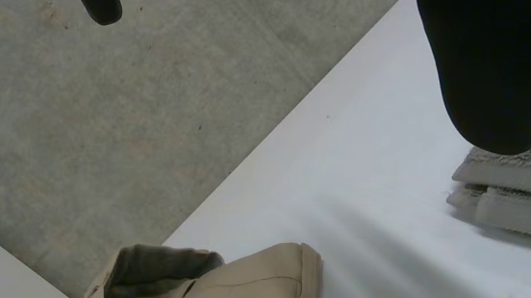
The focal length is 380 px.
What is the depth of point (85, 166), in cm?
63.3
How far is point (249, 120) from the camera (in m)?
0.700
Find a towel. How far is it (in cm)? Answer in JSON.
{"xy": [511, 190], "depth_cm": 21.3}
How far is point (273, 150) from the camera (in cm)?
62.3
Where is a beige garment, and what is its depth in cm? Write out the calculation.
Pixel: (223, 291)
Edges: (93, 285), (322, 285)
Size in pixels = 322 - 93 = 229 px
True size ≈ 17.0 cm
Depth = focal length × true size / size in pixels = 380 × 17.0 / 229 = 28.2 cm
